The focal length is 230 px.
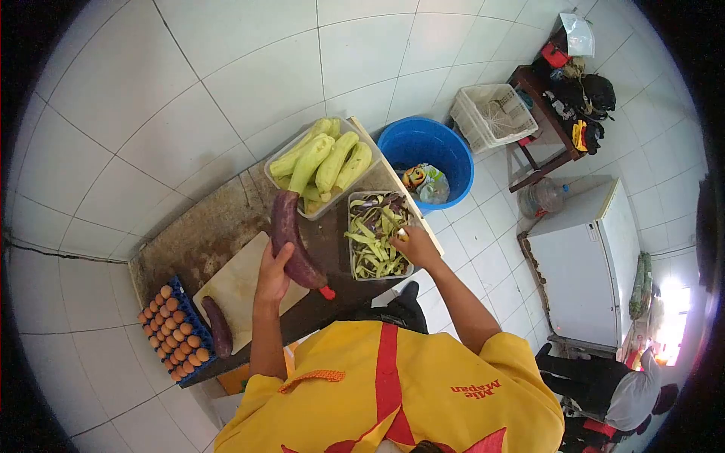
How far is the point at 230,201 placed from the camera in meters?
0.64

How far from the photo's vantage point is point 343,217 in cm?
66.5

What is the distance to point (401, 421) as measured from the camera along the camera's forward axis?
0.17 metres

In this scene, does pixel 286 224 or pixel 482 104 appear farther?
pixel 482 104

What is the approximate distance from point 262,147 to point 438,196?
87.1 centimetres

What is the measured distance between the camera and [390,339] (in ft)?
1.24

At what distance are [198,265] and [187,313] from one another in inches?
6.22

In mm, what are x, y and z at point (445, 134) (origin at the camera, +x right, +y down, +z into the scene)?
(438, -507, 1087)

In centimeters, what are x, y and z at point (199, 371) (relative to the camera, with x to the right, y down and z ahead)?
(-49.9, 43.2, 48.2)

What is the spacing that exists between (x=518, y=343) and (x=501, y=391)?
0.17 m

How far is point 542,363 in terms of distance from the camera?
1304 millimetres

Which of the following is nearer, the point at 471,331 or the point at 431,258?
the point at 471,331

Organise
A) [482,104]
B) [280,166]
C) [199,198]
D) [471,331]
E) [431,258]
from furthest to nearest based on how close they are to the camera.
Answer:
1. [482,104]
2. [199,198]
3. [280,166]
4. [431,258]
5. [471,331]

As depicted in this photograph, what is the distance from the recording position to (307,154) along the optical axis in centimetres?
50.7

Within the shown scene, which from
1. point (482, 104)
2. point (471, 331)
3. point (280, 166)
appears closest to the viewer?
point (471, 331)

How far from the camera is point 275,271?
1.265 ft

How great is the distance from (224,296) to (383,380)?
0.53 meters

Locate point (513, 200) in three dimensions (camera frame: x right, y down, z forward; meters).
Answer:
(1.173, -0.235, 1.516)

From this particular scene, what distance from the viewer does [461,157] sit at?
1.07 metres

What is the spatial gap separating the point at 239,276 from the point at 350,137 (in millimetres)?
500

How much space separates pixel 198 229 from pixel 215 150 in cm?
25.7

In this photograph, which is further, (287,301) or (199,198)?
(199,198)

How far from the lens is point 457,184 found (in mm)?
1127
